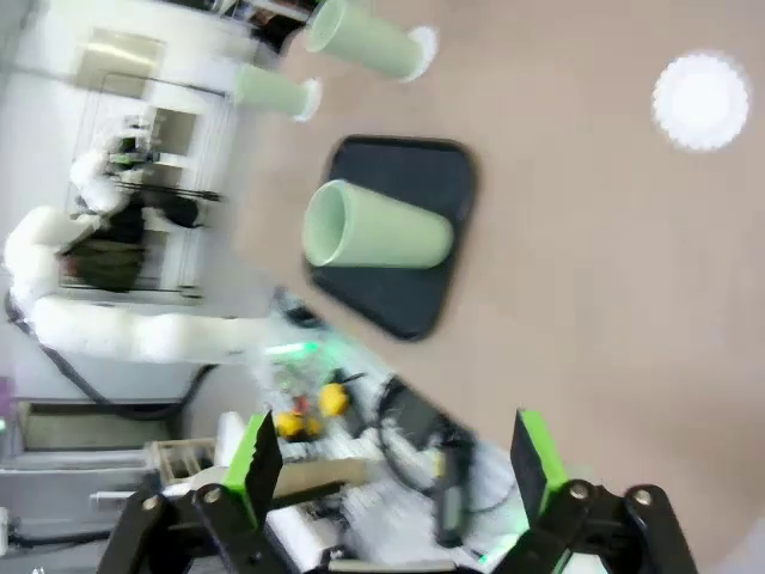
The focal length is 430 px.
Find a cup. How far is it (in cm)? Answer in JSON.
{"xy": [354, 226], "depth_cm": 41.9}
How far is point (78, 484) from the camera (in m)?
2.727
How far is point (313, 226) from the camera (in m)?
0.481
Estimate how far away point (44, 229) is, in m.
0.756
